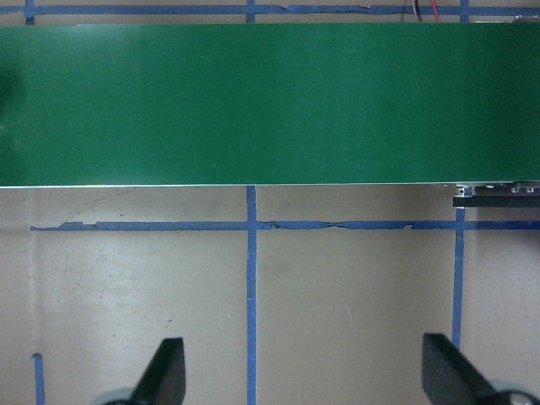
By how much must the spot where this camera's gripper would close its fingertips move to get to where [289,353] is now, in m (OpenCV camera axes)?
(0.006, 0.119, 0.297)

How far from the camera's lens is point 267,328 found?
0.455 m

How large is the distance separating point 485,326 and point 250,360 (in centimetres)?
27.9

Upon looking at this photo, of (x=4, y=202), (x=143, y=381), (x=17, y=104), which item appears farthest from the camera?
(x=4, y=202)

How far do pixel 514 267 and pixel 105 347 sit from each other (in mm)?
486

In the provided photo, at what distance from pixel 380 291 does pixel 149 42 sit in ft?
1.179

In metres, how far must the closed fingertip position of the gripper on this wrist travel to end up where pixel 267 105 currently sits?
0.254

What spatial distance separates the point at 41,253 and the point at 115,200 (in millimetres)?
106

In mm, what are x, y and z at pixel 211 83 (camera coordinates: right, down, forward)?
(-59, -109, 363)

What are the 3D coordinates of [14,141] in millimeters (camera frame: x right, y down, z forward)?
(-244, -55, 364)

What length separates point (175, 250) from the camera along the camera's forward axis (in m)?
0.448

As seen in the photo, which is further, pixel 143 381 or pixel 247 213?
pixel 247 213

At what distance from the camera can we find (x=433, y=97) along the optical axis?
0.367m

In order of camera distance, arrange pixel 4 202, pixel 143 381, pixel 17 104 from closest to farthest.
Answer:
pixel 143 381 → pixel 17 104 → pixel 4 202

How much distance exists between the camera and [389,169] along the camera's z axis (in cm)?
36.8

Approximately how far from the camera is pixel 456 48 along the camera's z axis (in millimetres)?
365

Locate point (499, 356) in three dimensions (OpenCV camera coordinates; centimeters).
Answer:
(26.6, 18.5, 45.9)

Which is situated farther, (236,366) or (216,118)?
(236,366)

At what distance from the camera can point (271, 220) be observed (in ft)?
1.466

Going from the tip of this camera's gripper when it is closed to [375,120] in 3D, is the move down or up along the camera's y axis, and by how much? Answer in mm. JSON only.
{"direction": "up", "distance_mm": 135}

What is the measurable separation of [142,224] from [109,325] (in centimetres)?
12.5

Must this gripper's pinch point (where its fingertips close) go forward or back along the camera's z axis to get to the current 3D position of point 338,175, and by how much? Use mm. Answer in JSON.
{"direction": "forward", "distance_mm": 207}

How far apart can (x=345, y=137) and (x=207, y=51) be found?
15.2 centimetres

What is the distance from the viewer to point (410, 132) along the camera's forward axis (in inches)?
14.49

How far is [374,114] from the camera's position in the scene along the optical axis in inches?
14.44

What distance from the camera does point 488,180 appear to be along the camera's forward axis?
370mm

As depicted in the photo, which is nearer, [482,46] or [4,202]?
[482,46]
